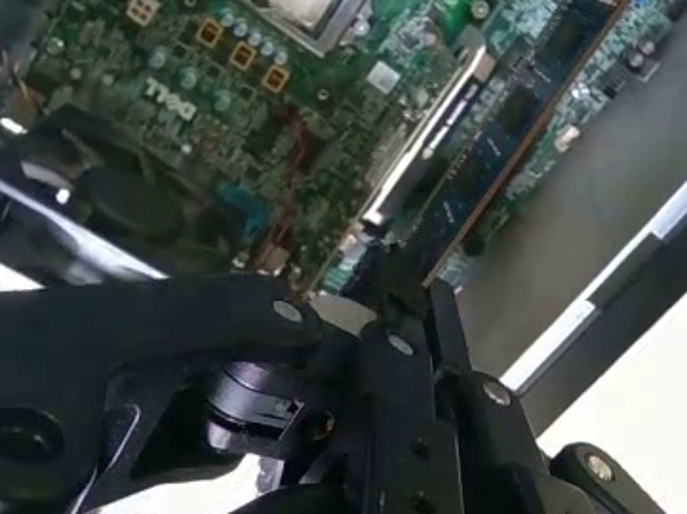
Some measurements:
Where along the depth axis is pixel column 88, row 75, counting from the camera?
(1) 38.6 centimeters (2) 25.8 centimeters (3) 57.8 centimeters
(1)

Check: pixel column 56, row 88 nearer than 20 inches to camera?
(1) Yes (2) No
(1)

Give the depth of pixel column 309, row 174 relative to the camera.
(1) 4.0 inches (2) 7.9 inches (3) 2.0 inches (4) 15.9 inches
(4)

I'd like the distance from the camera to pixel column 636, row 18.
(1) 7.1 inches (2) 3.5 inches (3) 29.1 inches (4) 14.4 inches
(4)

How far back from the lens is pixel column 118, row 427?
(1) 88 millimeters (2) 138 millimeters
(1)

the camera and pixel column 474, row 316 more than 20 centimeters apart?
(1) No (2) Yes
(2)

